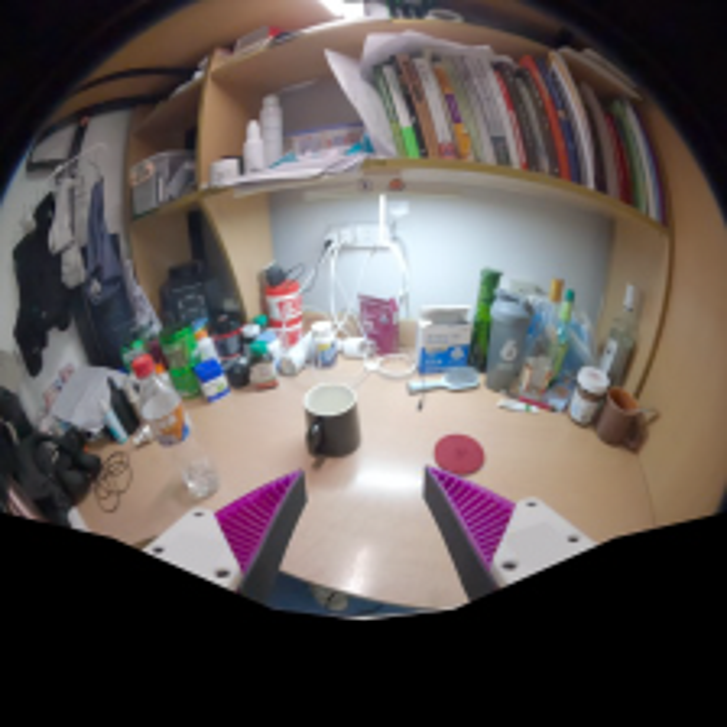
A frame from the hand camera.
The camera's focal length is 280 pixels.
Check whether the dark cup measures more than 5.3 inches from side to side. No.
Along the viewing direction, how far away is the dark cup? 17.1 inches.
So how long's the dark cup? 4.8 inches.
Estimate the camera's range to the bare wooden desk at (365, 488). 16.7 inches.
